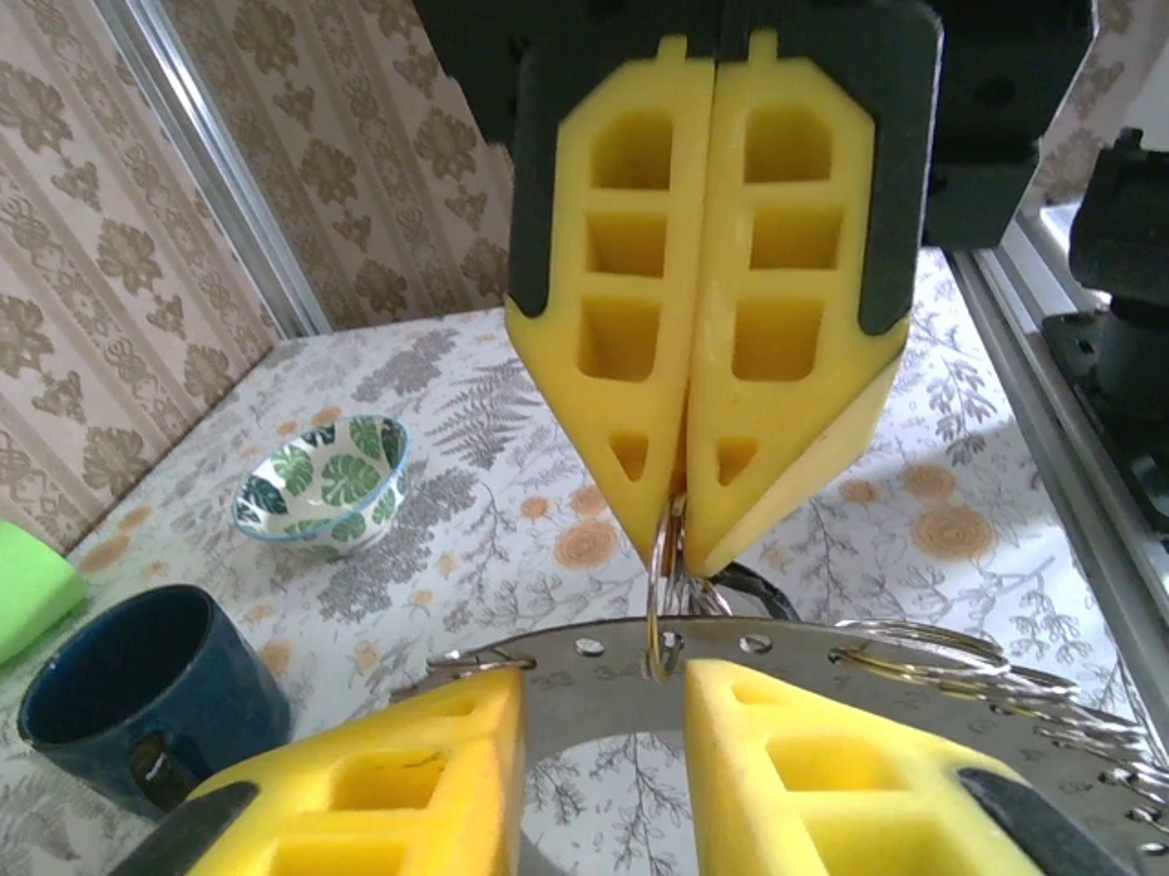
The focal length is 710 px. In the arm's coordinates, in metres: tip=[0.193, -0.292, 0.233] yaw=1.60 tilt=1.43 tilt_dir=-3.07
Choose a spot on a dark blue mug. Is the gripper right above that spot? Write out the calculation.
Dark blue mug: pixel (148, 667)
Spot straight below the gripper: below the picture
Gap right in the picture ≈ -0.285 m
Gap up in the picture ≈ 0.176 m
Picture right, in the arm's axes = (cos(yaw), sin(yaw)) = (cos(1.60), sin(1.60)) = (-0.029, 1.000)
Picture up, in the arm's axes = (-sin(yaw), cos(yaw)) = (-1.000, -0.029)
Move = gap right * picture right + gap up * picture up = -0.285 * (-0.029, 1.000) + 0.176 * (-1.000, -0.029) = (-0.168, -0.290) m
Target = tip + move = (0.193, -0.292) + (-0.168, -0.290) = (0.025, -0.582) m
Length of the move = sqrt((-0.168)^2 + (-0.290)^2) = 0.335 m
Lined up (within 0.02 m)? 0.335 >= 0.02, so no
